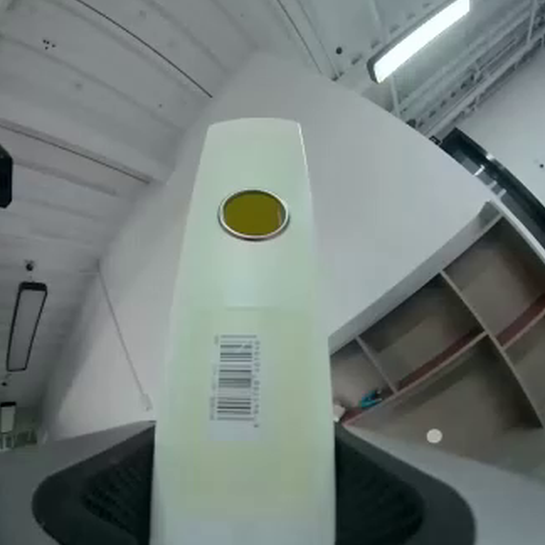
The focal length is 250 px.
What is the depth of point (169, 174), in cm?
158.7
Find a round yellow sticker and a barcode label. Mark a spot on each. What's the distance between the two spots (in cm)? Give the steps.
Round yellow sticker: at (256, 214), depth ≈ 10.1 cm
Barcode label: at (238, 375), depth ≈ 8.1 cm
Gap across the image ≈ 6.0 cm
Depth gap = 10.1 - 8.1 = 2.0 cm
Total distance = √(gap across the image² + depth gap²) = √(6.0² + 2.0²) = 6.3 cm
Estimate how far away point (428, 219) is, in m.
0.765
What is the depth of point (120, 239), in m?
1.936
